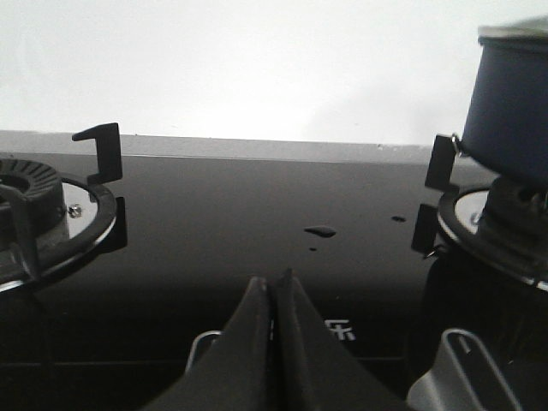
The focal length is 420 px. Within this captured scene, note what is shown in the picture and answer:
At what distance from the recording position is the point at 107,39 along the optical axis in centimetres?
48.3

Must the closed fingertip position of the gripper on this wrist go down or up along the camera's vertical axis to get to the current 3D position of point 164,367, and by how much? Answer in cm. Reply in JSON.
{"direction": "down", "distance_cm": 5.2}

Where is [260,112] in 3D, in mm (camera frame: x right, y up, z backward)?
(-17, 96, -534)

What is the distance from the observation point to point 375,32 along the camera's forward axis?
0.507 metres

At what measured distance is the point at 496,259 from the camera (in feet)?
0.970

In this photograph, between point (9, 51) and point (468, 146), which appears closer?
point (468, 146)

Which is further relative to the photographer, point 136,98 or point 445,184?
point 136,98

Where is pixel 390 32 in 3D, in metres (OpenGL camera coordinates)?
(0.138, 0.187, -0.508)

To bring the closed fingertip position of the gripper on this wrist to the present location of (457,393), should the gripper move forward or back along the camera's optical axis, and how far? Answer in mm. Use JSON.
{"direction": "forward", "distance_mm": 41}

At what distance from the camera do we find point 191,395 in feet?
0.207

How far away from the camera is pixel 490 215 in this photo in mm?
332

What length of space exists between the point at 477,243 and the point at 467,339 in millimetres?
155

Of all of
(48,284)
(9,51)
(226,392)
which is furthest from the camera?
(9,51)

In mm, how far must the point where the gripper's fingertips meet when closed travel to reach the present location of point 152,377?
112

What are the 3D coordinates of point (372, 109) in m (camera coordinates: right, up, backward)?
(0.126, 0.102, -0.543)

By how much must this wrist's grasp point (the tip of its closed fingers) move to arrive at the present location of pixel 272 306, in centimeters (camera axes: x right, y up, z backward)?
(0.0, 0.6, 1.9)

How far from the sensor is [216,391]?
6.4 cm

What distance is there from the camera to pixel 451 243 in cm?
32.7

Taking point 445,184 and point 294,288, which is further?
point 445,184

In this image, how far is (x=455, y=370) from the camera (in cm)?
16.3

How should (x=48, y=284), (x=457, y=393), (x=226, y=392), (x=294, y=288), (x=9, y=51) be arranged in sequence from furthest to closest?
(x=9, y=51)
(x=48, y=284)
(x=457, y=393)
(x=294, y=288)
(x=226, y=392)

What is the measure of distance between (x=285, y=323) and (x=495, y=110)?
0.253 m

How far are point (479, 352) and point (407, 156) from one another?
1.293 ft

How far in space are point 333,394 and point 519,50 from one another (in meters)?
0.266

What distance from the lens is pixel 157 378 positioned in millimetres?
197

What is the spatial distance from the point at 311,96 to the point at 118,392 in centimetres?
41.5

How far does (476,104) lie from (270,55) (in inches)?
10.69
